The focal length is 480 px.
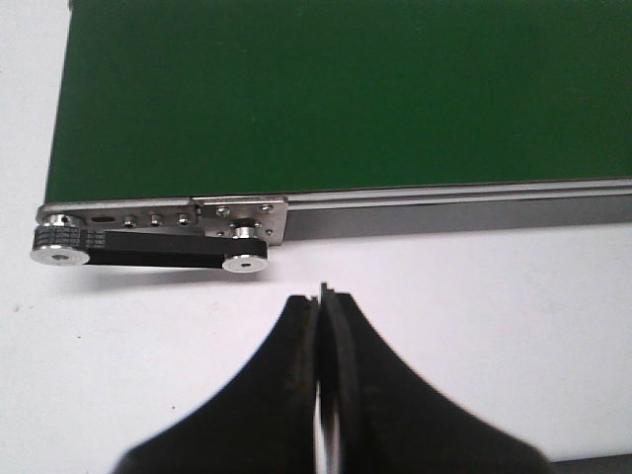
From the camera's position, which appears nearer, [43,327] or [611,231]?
[43,327]

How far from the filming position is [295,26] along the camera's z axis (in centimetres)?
32.7

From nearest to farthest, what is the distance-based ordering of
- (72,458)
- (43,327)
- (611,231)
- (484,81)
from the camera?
(72,458) → (43,327) → (484,81) → (611,231)

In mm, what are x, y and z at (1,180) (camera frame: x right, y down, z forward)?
(-217, -24, 335)

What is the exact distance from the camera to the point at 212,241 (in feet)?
0.92

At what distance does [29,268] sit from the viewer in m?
0.31

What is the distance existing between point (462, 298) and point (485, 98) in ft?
0.44

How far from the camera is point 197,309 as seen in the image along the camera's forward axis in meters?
0.31

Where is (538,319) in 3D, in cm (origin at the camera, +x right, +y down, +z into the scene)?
(15.1, 7.1, 33.2)

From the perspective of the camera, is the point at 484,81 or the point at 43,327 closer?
the point at 43,327

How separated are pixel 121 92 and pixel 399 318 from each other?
0.740 feet

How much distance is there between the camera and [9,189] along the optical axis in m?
0.33

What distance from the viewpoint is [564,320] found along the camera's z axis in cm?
33.3

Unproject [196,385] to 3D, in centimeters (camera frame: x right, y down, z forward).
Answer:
(-7.2, 10.2, 29.2)

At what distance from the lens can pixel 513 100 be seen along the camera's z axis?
32.0 cm

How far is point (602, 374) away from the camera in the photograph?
319 mm

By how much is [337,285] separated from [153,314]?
4.71 inches

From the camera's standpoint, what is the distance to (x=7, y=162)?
0.34 m

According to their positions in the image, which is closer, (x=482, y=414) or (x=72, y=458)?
(x=72, y=458)

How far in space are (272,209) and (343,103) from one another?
8.3cm

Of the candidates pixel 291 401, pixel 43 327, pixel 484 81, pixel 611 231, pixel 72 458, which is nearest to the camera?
pixel 291 401

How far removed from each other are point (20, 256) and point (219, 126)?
0.16 m

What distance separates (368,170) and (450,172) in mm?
50
